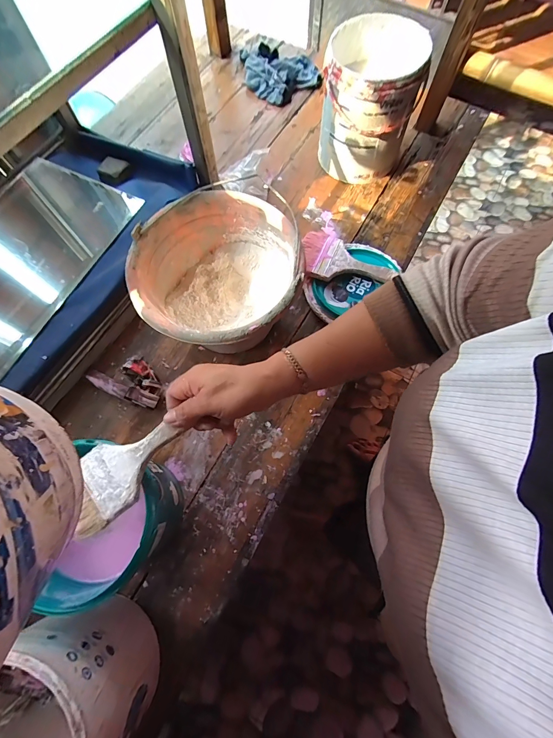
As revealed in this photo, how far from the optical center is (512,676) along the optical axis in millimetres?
168

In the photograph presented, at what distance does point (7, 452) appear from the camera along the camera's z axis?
170mm

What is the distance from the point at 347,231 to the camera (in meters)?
0.657

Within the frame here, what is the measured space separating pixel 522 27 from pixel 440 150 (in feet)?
5.233

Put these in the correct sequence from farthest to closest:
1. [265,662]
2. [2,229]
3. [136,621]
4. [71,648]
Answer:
[265,662], [2,229], [136,621], [71,648]

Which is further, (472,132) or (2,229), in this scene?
(2,229)

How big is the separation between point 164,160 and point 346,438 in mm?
974

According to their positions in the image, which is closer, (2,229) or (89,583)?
(89,583)

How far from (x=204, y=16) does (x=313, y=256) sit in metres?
0.654

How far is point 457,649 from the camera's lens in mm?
188

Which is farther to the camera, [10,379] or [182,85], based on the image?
[10,379]

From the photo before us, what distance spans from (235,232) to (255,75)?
1.627 feet

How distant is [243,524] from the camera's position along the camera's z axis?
48.5 centimetres

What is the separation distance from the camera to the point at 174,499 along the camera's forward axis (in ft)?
1.489

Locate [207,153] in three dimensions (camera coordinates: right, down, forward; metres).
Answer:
(-0.112, -0.351, 0.531)

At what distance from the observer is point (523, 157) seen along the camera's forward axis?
161.7cm

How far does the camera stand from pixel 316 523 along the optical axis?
108.7 centimetres

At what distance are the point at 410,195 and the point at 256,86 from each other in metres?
0.446

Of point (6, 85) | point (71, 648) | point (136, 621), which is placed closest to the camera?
point (71, 648)

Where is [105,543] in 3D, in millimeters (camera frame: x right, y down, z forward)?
(-206, 209, 393)

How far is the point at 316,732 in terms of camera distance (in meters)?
0.902

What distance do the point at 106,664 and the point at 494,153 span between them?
2290 millimetres

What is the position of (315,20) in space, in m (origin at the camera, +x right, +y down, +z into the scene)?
(0.176, -1.587, 1.488)
